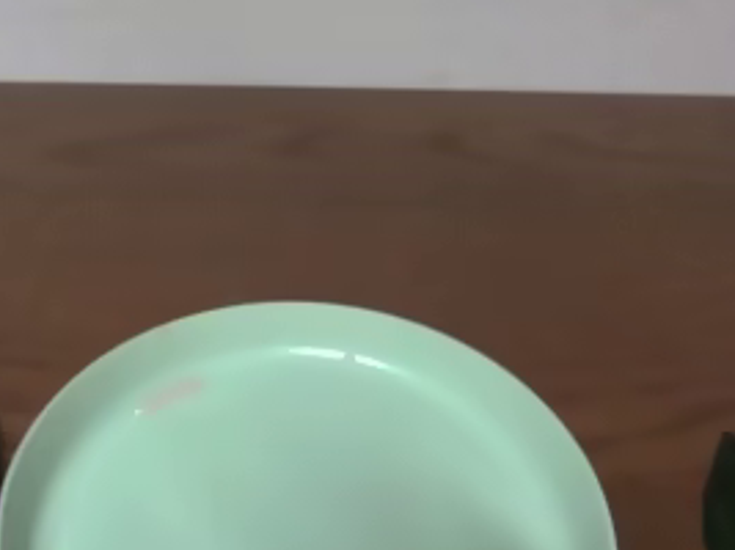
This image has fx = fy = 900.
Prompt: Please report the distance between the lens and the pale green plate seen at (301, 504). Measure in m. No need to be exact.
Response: about 0.30m

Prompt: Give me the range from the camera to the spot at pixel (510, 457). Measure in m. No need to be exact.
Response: about 0.32m

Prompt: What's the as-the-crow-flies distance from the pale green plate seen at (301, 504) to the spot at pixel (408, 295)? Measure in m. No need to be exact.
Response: about 0.14m

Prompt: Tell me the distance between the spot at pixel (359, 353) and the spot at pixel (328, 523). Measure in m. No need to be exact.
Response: about 0.07m

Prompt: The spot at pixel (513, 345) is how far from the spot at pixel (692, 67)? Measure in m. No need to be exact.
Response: about 0.32m

